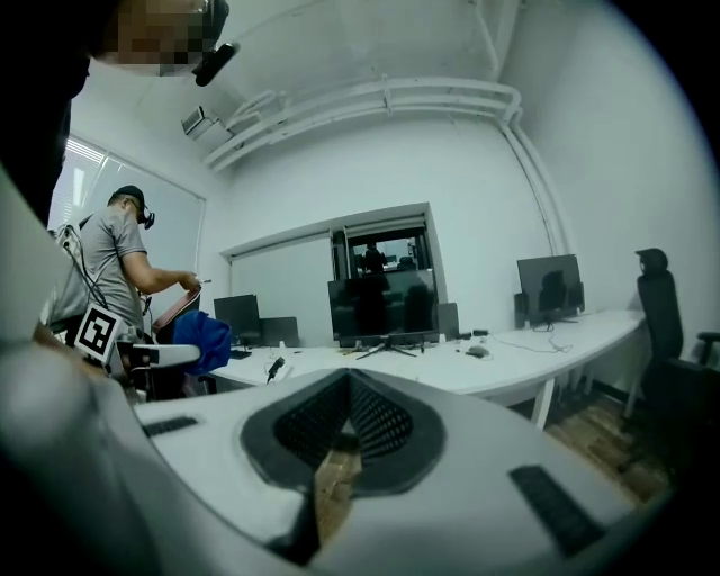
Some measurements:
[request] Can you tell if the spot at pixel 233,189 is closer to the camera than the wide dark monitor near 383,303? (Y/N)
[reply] N.
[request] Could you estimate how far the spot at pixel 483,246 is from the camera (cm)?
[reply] 104.2
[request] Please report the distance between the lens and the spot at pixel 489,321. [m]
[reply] 0.993
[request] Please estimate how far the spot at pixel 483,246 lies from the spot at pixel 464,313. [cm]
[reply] 50.5
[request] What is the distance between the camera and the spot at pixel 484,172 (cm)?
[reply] 106.3
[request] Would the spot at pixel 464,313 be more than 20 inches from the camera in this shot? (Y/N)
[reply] Y.
